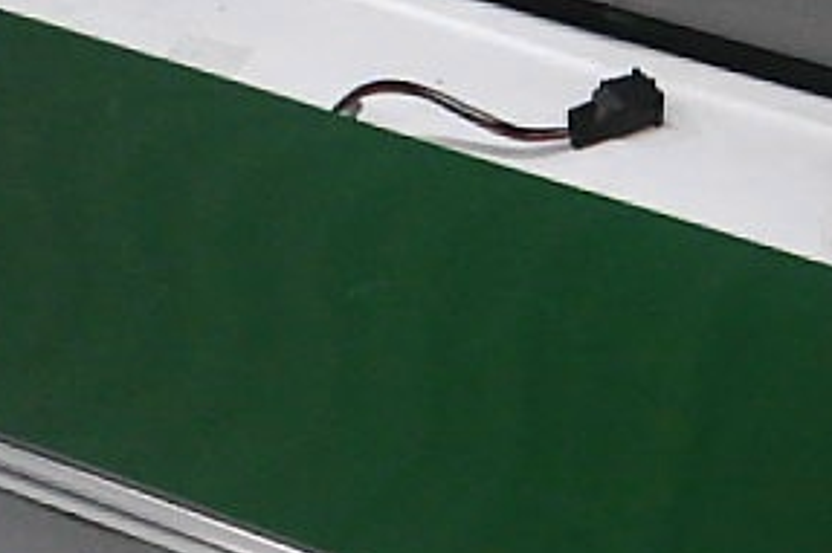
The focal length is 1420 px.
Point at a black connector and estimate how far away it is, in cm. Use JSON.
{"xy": [630, 105], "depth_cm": 55.1}
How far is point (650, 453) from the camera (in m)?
0.362
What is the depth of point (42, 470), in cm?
35.2
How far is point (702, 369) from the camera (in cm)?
38.1
